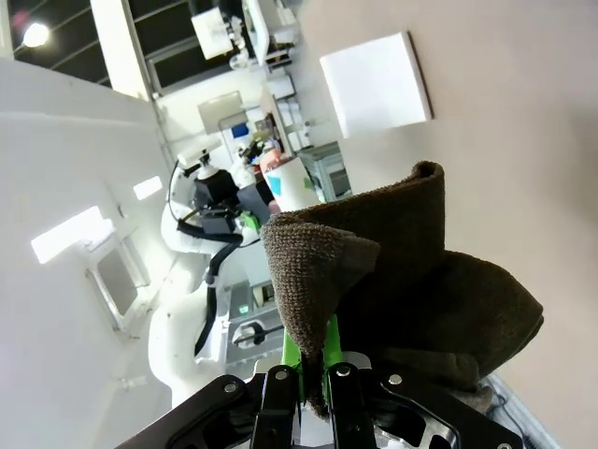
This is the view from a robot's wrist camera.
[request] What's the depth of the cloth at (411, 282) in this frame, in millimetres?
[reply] approximately 146 millimetres
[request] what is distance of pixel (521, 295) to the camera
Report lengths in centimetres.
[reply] approximately 13.7 centimetres
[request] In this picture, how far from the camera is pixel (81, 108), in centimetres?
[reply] approximately 284.6 centimetres
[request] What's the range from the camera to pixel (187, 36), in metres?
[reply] approximately 5.072 metres
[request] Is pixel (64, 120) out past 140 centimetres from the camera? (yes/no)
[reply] yes
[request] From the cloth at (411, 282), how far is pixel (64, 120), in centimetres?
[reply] approximately 336.6 centimetres
